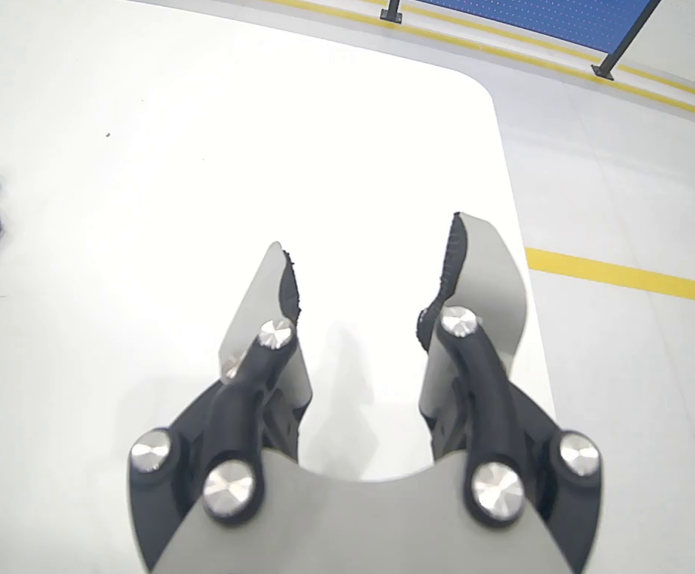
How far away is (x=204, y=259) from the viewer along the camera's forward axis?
0.241m

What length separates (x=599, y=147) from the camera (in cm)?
154.9

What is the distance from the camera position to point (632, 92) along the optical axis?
1.871 metres

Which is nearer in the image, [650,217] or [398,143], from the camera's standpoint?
[398,143]

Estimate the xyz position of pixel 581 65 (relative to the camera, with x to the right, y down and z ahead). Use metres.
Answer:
(1.442, -1.354, 1.934)

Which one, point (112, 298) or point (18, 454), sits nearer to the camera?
point (18, 454)

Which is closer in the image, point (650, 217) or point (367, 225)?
point (367, 225)

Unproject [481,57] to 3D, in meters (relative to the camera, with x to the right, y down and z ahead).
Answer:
(0.755, -1.287, 1.824)

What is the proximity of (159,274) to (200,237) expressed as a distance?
0.035m

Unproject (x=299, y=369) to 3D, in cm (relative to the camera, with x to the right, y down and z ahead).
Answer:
(-1.2, 2.1, 9.2)

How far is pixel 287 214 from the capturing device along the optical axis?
266 mm

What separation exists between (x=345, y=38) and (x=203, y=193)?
6.319 ft

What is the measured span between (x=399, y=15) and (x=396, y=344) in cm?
236.7

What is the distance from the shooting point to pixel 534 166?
142.7cm

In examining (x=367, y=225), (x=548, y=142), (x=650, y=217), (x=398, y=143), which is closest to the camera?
(x=367, y=225)

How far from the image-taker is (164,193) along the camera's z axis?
26.2cm

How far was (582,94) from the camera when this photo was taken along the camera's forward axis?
5.811ft

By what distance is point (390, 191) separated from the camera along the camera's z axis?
29.0cm

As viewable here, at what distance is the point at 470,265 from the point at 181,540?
3.38 inches

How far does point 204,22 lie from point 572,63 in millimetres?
2442

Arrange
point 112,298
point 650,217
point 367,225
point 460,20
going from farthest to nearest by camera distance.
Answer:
1. point 460,20
2. point 650,217
3. point 367,225
4. point 112,298

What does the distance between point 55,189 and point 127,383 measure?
0.520ft

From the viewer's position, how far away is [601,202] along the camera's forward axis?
1.363 meters
